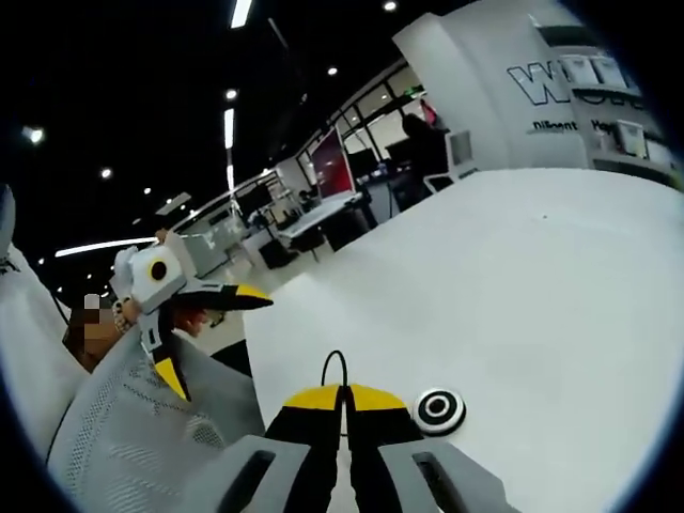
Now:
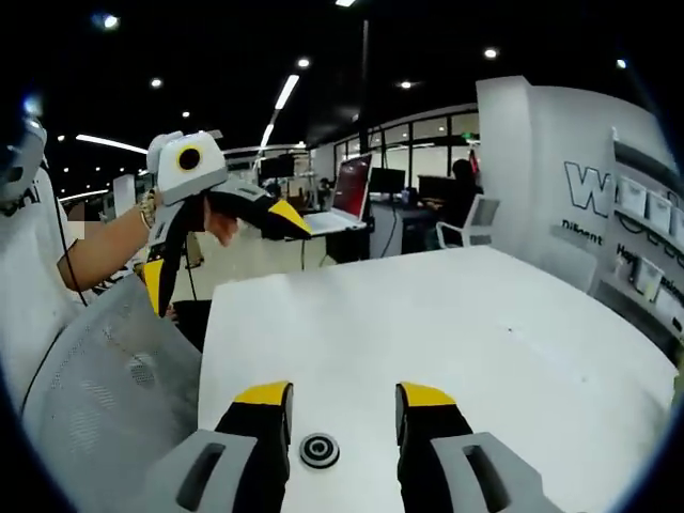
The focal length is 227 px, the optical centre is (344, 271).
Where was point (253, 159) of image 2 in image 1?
[229, 205]
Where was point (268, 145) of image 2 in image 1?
[237, 186]
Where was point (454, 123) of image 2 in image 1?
[393, 85]
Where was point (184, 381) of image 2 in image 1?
[243, 415]
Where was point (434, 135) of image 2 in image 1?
[380, 105]
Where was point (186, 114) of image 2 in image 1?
[148, 191]
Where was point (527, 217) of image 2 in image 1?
[501, 134]
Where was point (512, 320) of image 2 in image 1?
[540, 210]
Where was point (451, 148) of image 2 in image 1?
[402, 108]
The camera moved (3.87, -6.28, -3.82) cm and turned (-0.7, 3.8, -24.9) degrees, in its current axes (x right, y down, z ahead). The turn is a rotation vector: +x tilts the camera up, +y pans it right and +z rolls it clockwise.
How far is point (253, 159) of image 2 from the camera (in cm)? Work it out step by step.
Match in image 1: (229, 205)
Lens distortion: too large to triangulate
Estimated depth ≈ 442.9 cm
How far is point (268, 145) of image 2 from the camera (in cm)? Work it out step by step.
Match in image 1: (237, 186)
Lens distortion: too large to triangulate
Estimated depth ≈ 440.2 cm
